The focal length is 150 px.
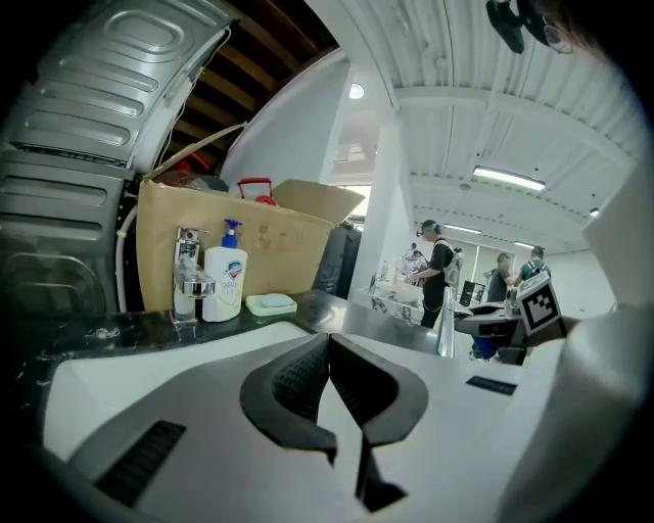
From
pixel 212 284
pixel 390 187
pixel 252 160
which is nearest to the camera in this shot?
pixel 212 284

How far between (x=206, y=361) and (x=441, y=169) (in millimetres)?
3744

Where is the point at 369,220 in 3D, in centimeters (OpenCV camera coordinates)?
(45.8, -44.8, 161.7)

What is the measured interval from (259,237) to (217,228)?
103 mm

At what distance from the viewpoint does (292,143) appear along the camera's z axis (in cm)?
100.8

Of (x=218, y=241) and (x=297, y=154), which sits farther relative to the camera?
(x=297, y=154)

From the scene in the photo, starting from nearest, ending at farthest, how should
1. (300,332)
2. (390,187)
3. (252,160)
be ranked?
(300,332), (252,160), (390,187)

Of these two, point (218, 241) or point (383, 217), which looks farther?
point (383, 217)

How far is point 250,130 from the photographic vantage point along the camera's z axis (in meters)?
1.414

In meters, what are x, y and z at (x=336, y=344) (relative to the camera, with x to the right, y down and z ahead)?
(0.006, 0.054, 0.093)

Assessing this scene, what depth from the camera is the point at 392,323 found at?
0.465m

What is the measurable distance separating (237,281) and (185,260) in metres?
0.112

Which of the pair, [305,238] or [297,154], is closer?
[305,238]

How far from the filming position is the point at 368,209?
1.627m

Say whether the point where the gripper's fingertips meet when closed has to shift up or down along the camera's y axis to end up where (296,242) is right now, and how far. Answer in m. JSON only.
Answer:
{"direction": "up", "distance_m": 0.111}

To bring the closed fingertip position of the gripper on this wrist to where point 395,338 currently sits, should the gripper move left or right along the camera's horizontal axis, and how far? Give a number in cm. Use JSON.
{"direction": "right", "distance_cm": 17.3}

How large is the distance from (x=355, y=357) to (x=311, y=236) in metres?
0.463

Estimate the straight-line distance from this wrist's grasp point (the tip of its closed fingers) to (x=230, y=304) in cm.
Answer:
28.1

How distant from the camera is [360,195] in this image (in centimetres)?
71.9

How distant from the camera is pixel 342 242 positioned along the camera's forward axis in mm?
1509

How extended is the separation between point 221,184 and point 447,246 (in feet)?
7.642

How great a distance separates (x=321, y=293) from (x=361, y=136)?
2.503m

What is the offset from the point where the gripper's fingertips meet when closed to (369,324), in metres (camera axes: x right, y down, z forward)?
(0.119, 0.137, 0.327)

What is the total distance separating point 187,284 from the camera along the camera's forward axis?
148mm

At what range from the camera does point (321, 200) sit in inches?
29.22

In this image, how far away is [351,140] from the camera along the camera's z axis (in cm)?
211.4

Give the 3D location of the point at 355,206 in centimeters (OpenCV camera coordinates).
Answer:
(12.6, -24.7, 67.3)
